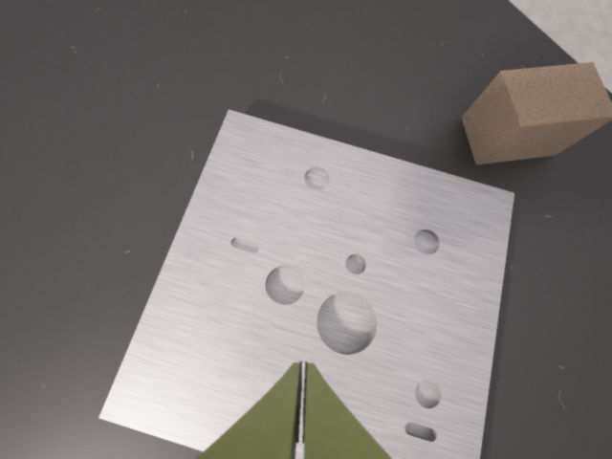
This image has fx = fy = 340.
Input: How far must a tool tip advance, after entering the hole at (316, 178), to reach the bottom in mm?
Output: 4
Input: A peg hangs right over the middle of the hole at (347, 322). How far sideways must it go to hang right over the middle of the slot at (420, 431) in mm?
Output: 68
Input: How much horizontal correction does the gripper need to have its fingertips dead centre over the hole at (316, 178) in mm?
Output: 108
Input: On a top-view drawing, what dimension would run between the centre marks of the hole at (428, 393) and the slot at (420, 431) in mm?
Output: 19
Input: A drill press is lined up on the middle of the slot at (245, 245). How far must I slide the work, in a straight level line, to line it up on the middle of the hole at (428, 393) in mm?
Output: 132
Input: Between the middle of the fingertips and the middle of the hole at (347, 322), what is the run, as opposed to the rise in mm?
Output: 34
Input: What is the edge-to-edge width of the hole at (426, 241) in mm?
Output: 16
